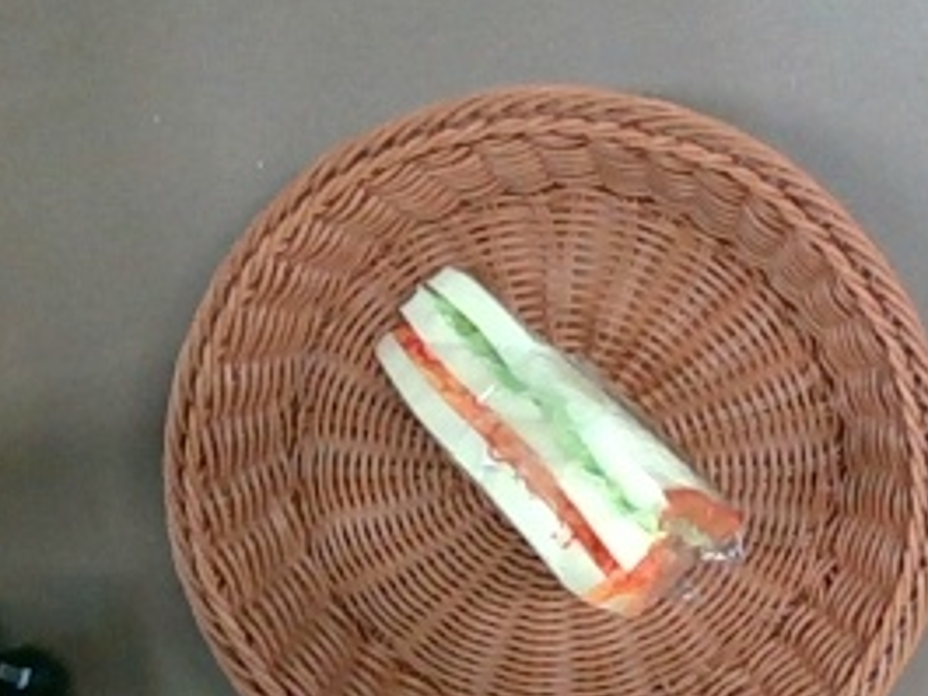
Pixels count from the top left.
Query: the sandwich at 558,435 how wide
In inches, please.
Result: It's about 2.1 inches across.
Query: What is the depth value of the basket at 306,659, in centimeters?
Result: Approximately 53.7 centimeters.
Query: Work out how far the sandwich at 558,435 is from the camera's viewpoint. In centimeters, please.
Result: The depth is 45.5 centimeters.
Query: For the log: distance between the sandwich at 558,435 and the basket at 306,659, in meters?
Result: Straight line: 0.162 meters.
